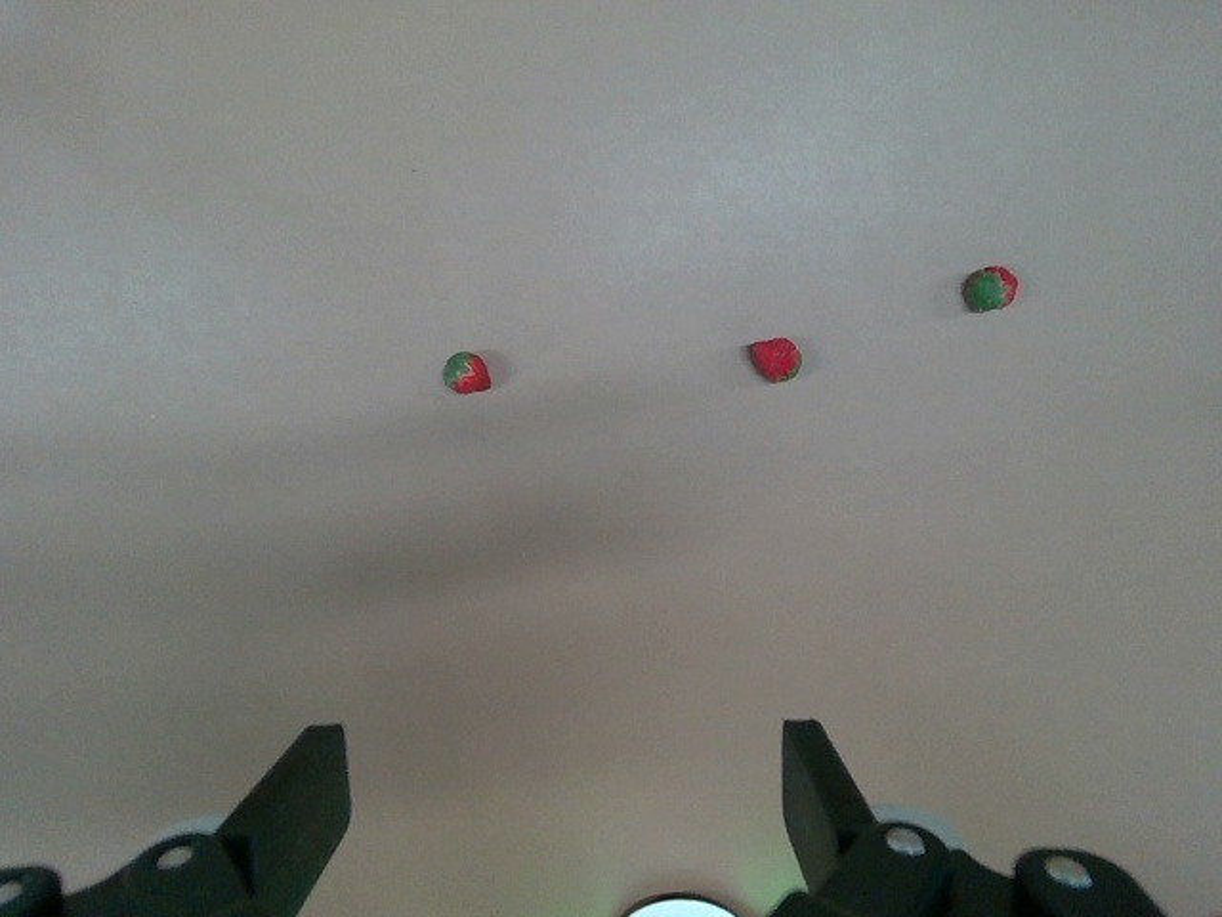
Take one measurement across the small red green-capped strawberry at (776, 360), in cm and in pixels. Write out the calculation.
Physical size ~ 3.7 cm
Opposite edges: (751, 360), (800, 360)
Size in pixels = 800 - 751 = 49 px
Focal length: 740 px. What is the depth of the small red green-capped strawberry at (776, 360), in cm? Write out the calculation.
Distance = focal length * physical size / size in pixels = 740 * 3.7 / 49 = 55.9 cm
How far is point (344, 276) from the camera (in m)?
0.57
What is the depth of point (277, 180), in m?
0.55
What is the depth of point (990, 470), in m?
0.58
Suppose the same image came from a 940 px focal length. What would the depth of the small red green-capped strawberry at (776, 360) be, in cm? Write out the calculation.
Distance = focal length * physical size / size in pixels = 940 * 3.7 / 49 = 71.0 cm
